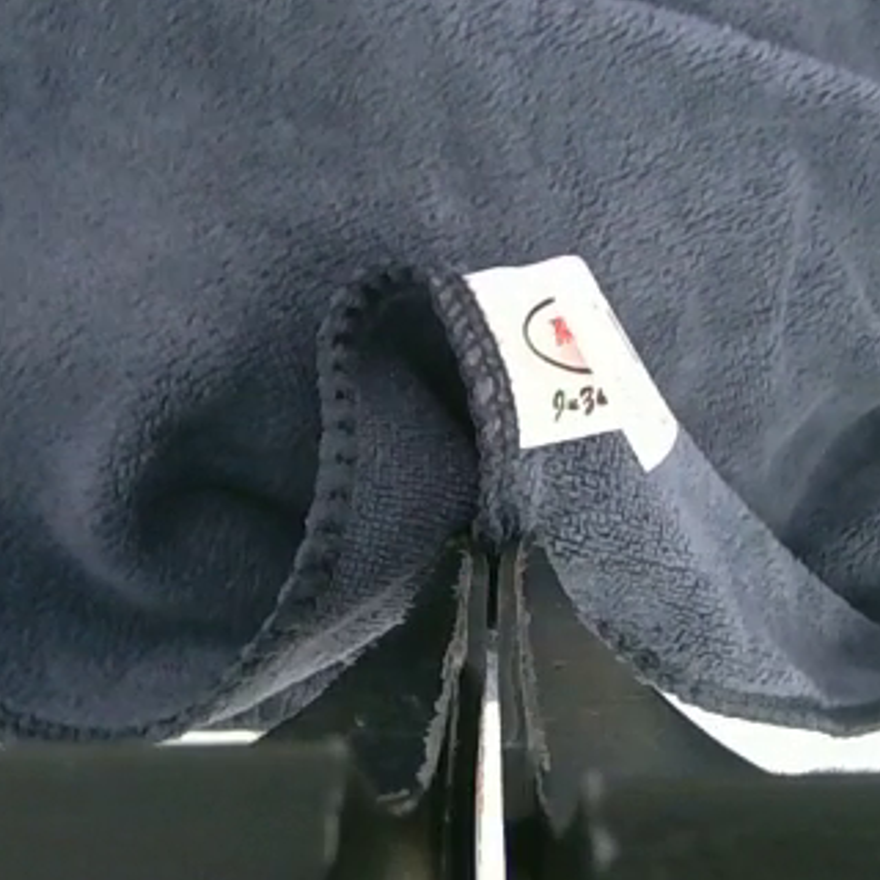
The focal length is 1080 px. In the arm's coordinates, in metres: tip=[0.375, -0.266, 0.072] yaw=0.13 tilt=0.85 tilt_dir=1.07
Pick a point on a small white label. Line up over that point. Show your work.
Small white label: at (578, 378)
Where the gripper would land: (311, 462)
Gap right in the image ~ 0.007 m
Gap up in the image ~ 0.025 m
Image right, in the arm's axes = (cos(yaw), sin(yaw)) = (cos(0.13), sin(0.13)) = (0.992, 0.130)
Image up, in the arm's axes = (-sin(yaw), cos(yaw)) = (-0.130, 0.992)
Move = gap right * image right + gap up * image up = 0.007 * (0.992, 0.130) + 0.025 * (-0.130, 0.992) = (0.004, 0.026) m
Goal = tip + move = (0.375, -0.266) + (0.004, 0.026) = (0.379, -0.240) m
Distance to move = sqrt(0.004**2 + 0.026**2) = 0.026 m
Lined up already (within 0.02 m)? 0.026 >= 0.02, so no
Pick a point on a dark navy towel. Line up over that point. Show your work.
Dark navy towel: at (59, 353)
Where the gripper would land: (311, 462)
Gap right in the image ~ -0.048 m
Gap up in the image ~ 0.028 m
Image right, in the arm's axes = (cos(yaw), sin(yaw)) = (cos(0.13), sin(0.13)) = (0.992, 0.130)
Image up, in the arm's axes = (-sin(yaw), cos(yaw)) = (-0.130, 0.992)
Move = gap right * image right + gap up * image up = -0.048 * (0.992, 0.130) + 0.028 * (-0.130, 0.992) = (-0.051, 0.022) m
Goal = tip + move = (0.375, -0.266) + (-0.051, 0.022) = (0.324, -0.244) m
Distance to move = sqrt((-0.051)**2 + 0.022**2) = 0.056 m
Lined up already (within 0.02 m)? 0.056 >= 0.02, so no
